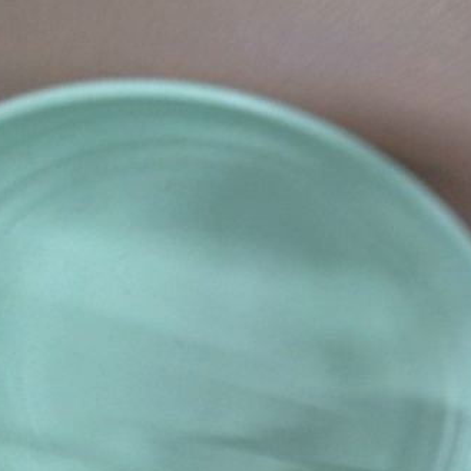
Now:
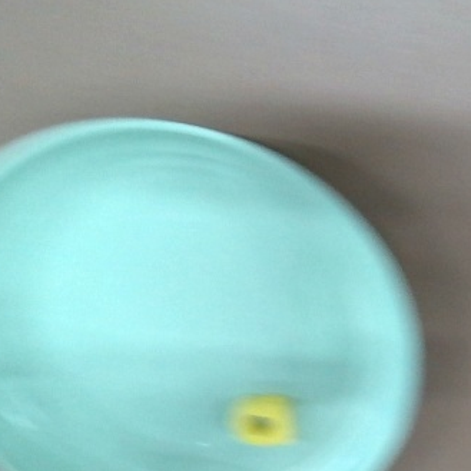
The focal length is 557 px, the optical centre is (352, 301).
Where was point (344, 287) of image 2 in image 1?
[444, 364]
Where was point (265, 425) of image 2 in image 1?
out of view
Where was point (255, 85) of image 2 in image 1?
[372, 69]
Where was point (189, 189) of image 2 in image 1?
[252, 204]
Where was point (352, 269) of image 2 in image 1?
[465, 344]
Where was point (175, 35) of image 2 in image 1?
out of view
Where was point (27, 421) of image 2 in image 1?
out of view
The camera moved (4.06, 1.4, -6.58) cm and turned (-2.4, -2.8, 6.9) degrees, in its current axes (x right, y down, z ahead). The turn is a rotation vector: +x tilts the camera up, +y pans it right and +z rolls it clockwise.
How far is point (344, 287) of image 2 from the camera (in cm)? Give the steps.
In image 1: (444, 364)
Lens distortion: small
Without the rotation = (444, 364) rotated by (2.4, 2.8, -6.9) degrees = (477, 328)
Disparity in x = 477 - 344 = 133 px
Pixels from centre = 477 - 352 = 125 px
Depth = (focal length * move right - pixels from centre * move ahead) / disparity = (557 * 4.06 - 125 * (-6.58)) / 133 = (2261.42 - (-822.5)) / 133 = 3083.92 / 133 = 23.2 cm
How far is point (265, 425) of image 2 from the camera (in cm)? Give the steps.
In image 1: out of view, so can't triangulate
Depth by eye ~ 26.0 cm
